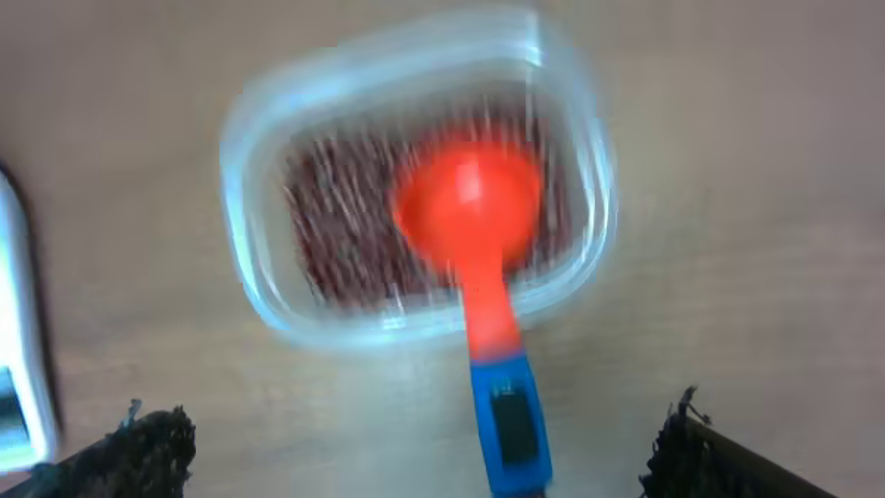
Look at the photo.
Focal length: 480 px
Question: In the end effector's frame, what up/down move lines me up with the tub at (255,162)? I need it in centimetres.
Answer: Move 2.3 centimetres up.

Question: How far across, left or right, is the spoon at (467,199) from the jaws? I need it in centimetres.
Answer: Just about 1.7 centimetres to the right.

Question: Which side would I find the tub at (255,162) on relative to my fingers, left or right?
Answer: It's left for the tub at (255,162).

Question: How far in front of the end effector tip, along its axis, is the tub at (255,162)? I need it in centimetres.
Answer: Around 14.3 centimetres forward.

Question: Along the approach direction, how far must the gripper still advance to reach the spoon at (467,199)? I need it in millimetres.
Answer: Approx. 139 millimetres.

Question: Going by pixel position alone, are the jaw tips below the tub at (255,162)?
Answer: Yes.

